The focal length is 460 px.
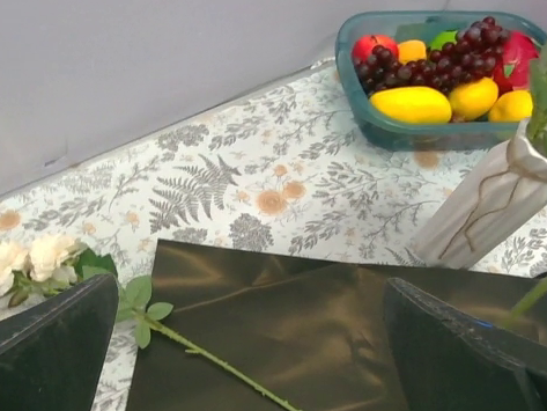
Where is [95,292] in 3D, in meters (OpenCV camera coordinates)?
(-0.052, 0.025, 0.128)

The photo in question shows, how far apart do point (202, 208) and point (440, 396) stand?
542mm

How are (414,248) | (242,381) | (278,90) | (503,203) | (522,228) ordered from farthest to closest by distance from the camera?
(278,90) → (522,228) → (414,248) → (242,381) → (503,203)

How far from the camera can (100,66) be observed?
564 mm

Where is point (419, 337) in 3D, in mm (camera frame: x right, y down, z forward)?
(38, 34, 117)

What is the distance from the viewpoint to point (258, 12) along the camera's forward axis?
0.65 meters

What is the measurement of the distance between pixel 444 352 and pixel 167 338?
47.0cm

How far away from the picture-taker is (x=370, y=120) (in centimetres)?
65.3

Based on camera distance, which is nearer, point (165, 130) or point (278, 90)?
point (165, 130)

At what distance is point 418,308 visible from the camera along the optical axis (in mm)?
118

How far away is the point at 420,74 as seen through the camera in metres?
0.70

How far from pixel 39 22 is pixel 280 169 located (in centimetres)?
35.6

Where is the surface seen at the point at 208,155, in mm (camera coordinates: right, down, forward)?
(-96, -73, 675)

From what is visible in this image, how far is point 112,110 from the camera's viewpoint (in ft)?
2.05

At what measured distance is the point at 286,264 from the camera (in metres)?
0.59

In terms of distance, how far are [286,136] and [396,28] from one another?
26.9 cm

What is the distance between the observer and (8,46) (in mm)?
478

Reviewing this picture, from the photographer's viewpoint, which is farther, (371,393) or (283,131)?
(283,131)

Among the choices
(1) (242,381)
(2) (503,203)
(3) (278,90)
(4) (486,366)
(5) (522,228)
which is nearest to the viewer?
(4) (486,366)

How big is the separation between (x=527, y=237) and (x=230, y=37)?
1.701 ft

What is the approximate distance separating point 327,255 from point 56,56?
41.4 centimetres

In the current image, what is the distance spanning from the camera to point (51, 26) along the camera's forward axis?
48.8 centimetres
